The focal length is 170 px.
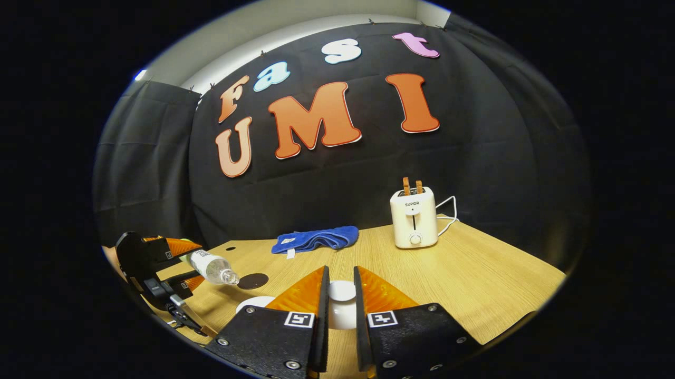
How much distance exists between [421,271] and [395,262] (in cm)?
7.7

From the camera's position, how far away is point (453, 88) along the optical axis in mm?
396

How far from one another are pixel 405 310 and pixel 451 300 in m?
0.191

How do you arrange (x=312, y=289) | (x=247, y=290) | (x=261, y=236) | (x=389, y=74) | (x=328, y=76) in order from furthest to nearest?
(x=261, y=236)
(x=328, y=76)
(x=389, y=74)
(x=247, y=290)
(x=312, y=289)

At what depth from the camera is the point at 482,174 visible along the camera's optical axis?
0.434 meters

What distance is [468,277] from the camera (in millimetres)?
191

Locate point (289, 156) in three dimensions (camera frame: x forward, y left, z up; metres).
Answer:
(0.637, 0.200, 0.175)

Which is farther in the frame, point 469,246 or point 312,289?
point 469,246

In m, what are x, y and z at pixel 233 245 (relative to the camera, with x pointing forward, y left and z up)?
(0.694, 0.538, -0.296)

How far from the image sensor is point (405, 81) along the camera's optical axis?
45.2 centimetres

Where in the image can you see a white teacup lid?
(341, 290)

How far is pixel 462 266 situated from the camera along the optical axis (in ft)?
0.752

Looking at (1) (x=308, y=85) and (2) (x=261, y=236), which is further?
(2) (x=261, y=236)

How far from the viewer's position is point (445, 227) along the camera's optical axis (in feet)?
1.373

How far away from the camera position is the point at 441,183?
0.514 meters

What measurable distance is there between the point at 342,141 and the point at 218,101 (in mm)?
970

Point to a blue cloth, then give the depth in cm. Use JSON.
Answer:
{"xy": [316, 238], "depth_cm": 53.5}

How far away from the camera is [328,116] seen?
571 mm

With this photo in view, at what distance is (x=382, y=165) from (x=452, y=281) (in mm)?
459
